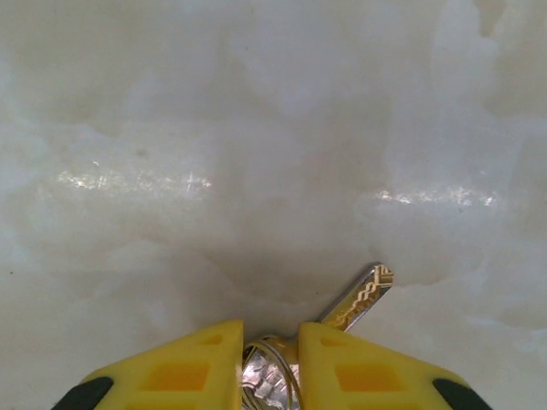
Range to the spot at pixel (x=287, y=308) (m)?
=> ~0.094 m.
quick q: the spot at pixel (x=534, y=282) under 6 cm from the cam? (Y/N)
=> N.
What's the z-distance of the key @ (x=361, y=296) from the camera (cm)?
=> ~9.3 cm.
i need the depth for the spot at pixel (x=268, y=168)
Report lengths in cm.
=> ~8.8 cm.
